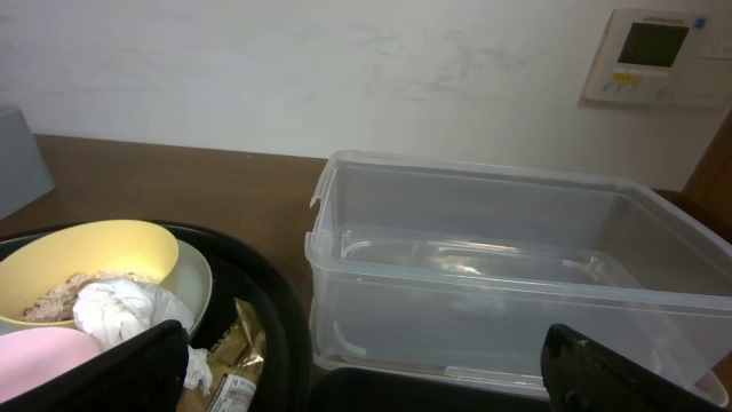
Prompt: From the viewpoint of this shot, is the thermostat located at [652, 52] under 30 cm away?
Response: No.

Prompt: Next: the bowl located at [103, 258] or the spot at pixel [159, 79], which is closer to the camera? Answer in a sentence.
Response: In the depth comparison of the bowl located at [103, 258] and the spot at pixel [159, 79], the closer one is the bowl located at [103, 258].

Prompt: Let me know the depth of the spot at pixel [148, 87]. Answer in a sentence.
Response: The camera's distance to the spot at pixel [148, 87] comes out to 57.4 cm.

Prompt: How far does the spot at pixel [315, 372] lie from the point of view of this shot? Answer in a sentence.
Response: Looking through the camera, the spot at pixel [315, 372] is about 27.6 cm away.

Prompt: how far away is the spot at pixel [299, 57] from the camera in this shot
Answer in a sentence.
Response: Along the camera's viewing axis, the spot at pixel [299, 57] is 55.6 cm out.

Prompt: Which is closest to the camera between the spot at pixel [713, 353] and the spot at pixel [363, 80]? Answer in a sentence.
Response: Of the spot at pixel [363, 80] and the spot at pixel [713, 353], the one nearer the lens is the spot at pixel [713, 353].

